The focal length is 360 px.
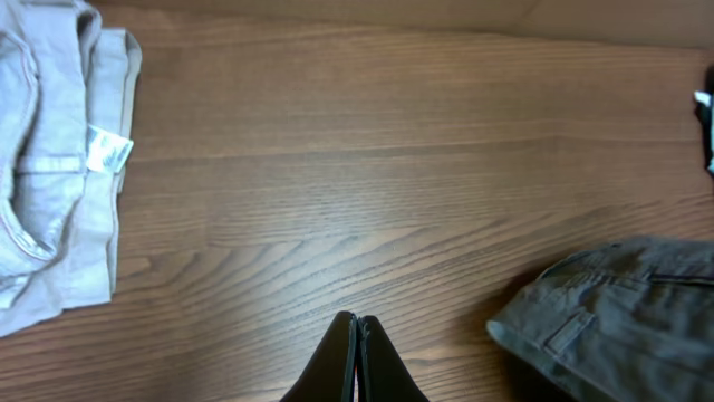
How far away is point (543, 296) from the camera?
1.016 feet

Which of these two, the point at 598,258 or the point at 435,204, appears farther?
the point at 435,204

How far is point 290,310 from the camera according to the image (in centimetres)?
32.8

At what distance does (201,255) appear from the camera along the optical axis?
1.048 ft

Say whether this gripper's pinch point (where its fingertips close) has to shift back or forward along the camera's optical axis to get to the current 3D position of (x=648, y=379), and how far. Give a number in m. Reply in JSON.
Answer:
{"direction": "forward", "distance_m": 0.133}

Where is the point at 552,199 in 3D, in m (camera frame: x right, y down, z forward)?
(0.243, -0.003, 0.450)

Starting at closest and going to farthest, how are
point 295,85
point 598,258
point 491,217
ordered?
point 598,258 → point 295,85 → point 491,217

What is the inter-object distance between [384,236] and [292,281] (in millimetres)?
103

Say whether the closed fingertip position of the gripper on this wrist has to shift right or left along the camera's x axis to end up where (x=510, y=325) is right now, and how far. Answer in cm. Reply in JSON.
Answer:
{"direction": "right", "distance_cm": 13.2}

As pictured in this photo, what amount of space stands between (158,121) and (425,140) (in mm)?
277

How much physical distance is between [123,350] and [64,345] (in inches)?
1.61

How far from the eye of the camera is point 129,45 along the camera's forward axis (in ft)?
1.090

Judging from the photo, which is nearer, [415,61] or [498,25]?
[415,61]

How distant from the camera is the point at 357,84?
412 millimetres

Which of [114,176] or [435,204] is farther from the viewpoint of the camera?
[435,204]

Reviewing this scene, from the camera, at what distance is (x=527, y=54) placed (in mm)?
505

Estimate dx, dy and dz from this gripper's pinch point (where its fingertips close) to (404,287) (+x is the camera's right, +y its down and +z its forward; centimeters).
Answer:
(4.7, 5.2, 26.9)

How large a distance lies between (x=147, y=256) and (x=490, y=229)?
0.346m

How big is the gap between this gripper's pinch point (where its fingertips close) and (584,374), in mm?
244

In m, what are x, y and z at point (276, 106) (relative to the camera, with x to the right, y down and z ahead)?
(-0.085, -0.099, 0.377)

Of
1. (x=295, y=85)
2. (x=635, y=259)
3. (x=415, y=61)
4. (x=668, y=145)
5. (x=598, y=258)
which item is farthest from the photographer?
(x=668, y=145)

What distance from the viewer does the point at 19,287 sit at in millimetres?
259

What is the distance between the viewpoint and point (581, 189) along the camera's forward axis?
0.468 m

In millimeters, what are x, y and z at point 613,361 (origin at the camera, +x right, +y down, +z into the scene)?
(175, 109, 247)

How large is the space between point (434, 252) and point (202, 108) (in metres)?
0.277

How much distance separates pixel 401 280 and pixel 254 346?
150 mm

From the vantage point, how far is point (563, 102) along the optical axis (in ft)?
1.644
